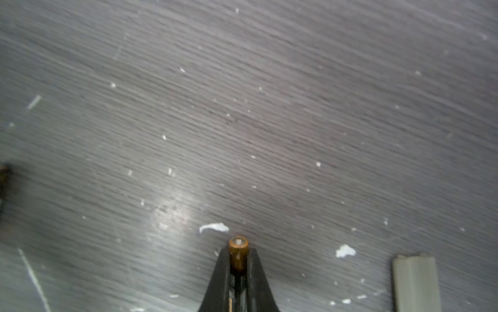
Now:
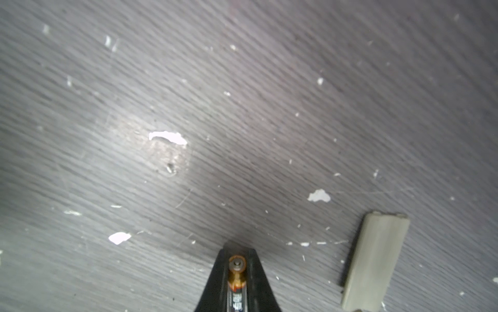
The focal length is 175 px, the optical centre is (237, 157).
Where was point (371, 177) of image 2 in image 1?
[383, 225]
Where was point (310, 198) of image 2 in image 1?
[337, 255]
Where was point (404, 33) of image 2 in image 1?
[365, 123]
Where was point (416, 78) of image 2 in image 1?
[386, 147]
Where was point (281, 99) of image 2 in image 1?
[294, 181]
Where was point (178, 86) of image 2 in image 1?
[218, 189]
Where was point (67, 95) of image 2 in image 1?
[140, 212]
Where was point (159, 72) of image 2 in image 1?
[204, 183]
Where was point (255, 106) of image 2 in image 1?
[275, 190]
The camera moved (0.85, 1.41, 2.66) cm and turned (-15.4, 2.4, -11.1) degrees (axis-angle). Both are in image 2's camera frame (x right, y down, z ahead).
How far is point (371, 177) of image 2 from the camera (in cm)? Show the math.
Match in image 1: (383, 225)
Lens distortion: small
With the camera's turn undone = (383, 225) rotated by (15.4, -2.4, 11.1) degrees = (351, 197)
Parallax in x = 351 - 371 = -20 px
Pixels from centre = 351 - 237 = 114 px
Depth = (focal length · move right - pixels from centre · move ahead) / parallax = (175 · 0.85 - 114 · 2.66) / (-20) = (148.75 - 303.24) / (-20) = -154.49 / (-20) = 7.7 cm
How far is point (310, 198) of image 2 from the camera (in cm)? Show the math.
Match in image 1: (337, 255)
Lens distortion: small, but non-square pixels can throw off triangulation
Estimated depth ≈ 8.7 cm
